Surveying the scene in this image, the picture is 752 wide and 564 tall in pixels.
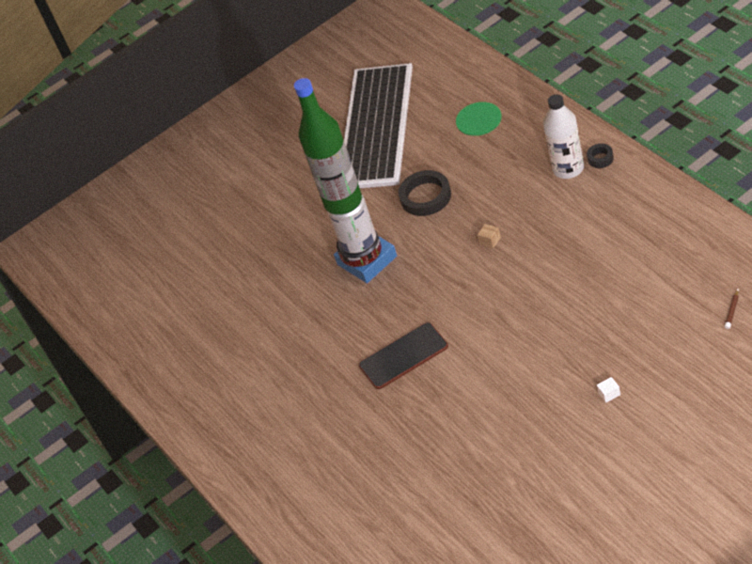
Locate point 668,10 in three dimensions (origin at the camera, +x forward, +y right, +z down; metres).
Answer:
(4.564, 0.863, -0.799)

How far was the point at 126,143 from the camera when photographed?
3418 millimetres

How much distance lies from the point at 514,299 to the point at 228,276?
59.7cm

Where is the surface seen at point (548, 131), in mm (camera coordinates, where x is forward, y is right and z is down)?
(3011, 335, -293)

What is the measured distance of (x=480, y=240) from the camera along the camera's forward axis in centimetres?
301.9

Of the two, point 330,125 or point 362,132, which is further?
point 362,132

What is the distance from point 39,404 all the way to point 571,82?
174.6cm

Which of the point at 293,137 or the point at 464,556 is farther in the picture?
the point at 293,137

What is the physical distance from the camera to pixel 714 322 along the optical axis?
109.65 inches

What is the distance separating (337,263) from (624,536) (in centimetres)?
85.0

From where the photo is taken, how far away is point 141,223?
328.9cm

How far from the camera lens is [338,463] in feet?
9.088

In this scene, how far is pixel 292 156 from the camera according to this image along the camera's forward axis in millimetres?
3318

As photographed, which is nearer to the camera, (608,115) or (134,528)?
(134,528)

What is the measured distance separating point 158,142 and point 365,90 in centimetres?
47.8

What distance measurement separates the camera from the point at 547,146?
10.055ft

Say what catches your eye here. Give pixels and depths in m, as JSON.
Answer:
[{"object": "cube", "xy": [489, 236], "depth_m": 3.001}, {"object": "bottle", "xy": [326, 154], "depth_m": 2.801}]

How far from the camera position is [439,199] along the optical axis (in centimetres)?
310.4
